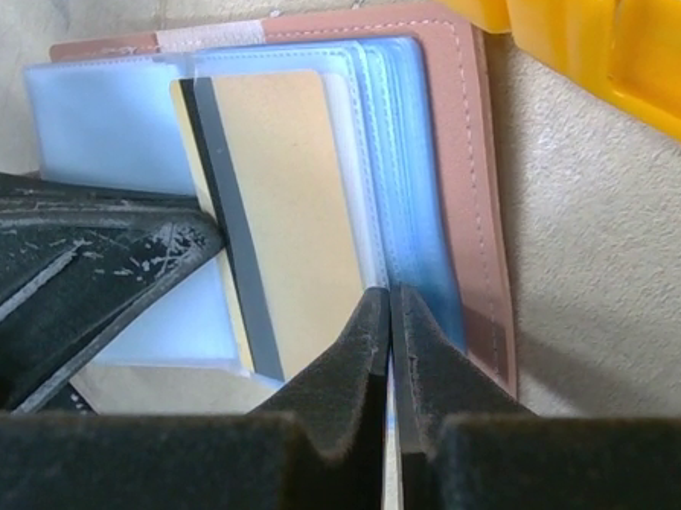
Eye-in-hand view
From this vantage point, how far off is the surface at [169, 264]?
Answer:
7.1 in
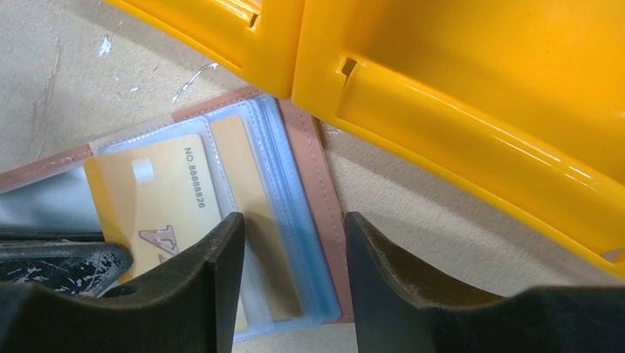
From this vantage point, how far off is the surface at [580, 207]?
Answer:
4.0 in
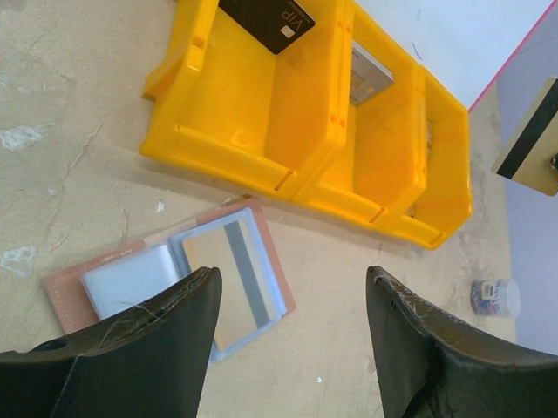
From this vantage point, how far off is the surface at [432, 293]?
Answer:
19.2 in
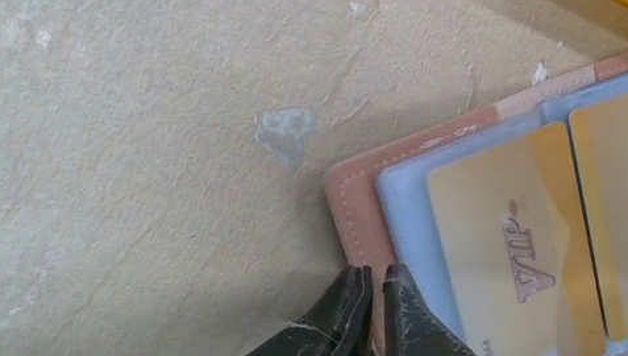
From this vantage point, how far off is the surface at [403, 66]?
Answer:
6.6 in
